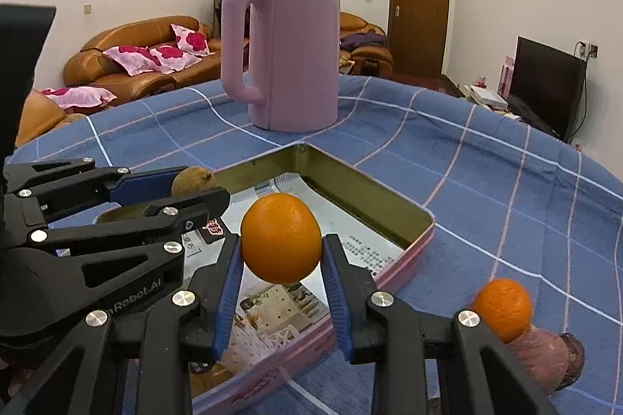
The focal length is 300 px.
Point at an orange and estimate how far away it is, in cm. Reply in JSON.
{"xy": [280, 230], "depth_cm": 10.9}
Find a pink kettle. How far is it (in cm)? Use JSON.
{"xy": [290, 94], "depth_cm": 38.6}
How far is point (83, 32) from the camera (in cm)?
207.6
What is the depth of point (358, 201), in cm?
24.5
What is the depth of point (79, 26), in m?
2.015
